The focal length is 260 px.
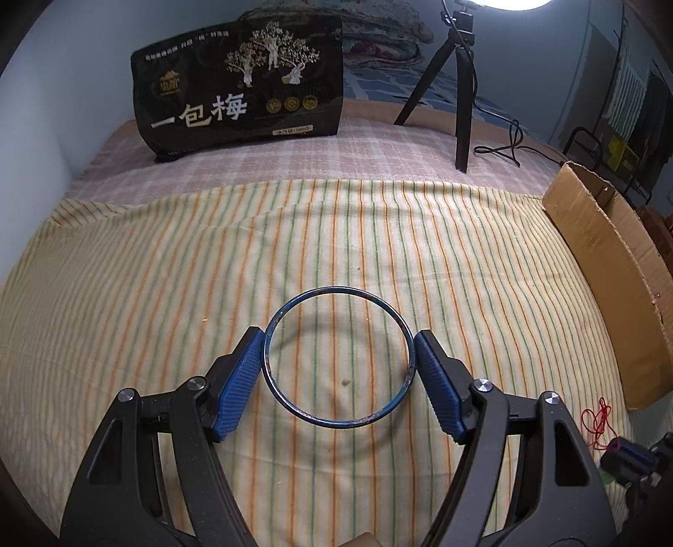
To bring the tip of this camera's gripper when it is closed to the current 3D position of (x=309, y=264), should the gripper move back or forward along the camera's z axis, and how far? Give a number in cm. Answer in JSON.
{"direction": "forward", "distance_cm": 2.7}

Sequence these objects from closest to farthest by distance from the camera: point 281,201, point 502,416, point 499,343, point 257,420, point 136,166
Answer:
point 502,416
point 257,420
point 499,343
point 281,201
point 136,166

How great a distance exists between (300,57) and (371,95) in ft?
1.09

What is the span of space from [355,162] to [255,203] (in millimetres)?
110

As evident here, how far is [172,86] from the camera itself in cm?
18.1

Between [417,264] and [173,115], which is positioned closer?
[417,264]

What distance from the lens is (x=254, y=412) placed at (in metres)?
0.10

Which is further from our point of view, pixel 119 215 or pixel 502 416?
pixel 119 215

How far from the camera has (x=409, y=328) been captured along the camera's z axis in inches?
5.32

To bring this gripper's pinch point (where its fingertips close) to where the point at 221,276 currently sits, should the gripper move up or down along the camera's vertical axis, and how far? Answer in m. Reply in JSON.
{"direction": "up", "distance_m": 0.028}

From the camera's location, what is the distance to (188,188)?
0.659 ft

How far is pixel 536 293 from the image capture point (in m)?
0.15

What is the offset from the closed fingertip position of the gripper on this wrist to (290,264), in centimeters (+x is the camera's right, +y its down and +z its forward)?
(-2.8, -3.6, 2.6)

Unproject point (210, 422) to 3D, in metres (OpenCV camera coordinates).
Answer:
(-0.037, 0.046, 0.059)

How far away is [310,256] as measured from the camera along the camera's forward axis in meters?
0.16

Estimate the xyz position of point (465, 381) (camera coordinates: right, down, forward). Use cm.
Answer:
(4.4, 4.0, 7.5)

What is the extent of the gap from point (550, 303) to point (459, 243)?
0.09 meters

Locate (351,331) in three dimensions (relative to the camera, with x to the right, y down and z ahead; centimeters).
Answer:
(0.7, 3.4, 13.3)

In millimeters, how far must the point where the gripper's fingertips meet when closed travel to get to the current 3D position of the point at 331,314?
12

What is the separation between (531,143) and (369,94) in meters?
0.37

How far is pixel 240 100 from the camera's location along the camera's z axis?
0.725 ft

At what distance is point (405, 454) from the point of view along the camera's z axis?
0.09 meters

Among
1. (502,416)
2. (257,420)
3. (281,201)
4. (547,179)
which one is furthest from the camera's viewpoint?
(547,179)

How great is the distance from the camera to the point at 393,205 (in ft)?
0.63

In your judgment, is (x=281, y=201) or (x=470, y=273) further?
(x=281, y=201)

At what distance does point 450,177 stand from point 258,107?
0.22m

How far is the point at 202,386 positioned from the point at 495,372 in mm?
143
